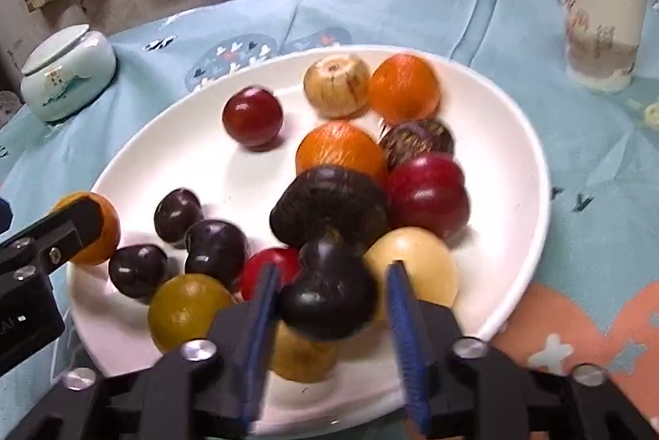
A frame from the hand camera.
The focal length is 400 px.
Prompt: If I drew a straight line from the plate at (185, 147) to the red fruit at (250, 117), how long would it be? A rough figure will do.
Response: 6cm

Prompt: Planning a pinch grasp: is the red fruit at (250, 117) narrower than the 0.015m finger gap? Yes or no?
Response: No

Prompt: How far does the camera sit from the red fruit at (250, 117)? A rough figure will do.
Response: 24cm

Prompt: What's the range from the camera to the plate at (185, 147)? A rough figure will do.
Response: 27cm

